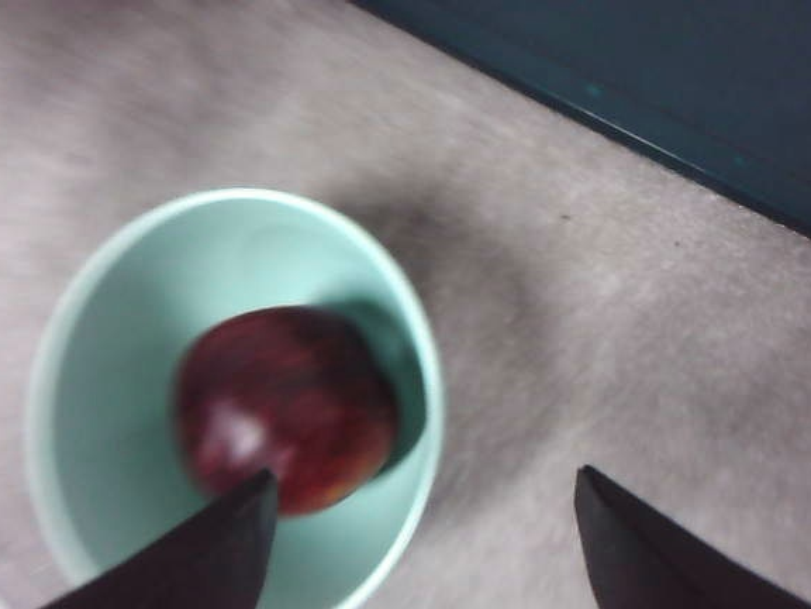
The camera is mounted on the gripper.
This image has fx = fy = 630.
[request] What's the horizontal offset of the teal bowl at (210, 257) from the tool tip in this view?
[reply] left by 2.6 inches
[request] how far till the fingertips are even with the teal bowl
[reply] 3.3 inches
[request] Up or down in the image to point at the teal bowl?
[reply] up
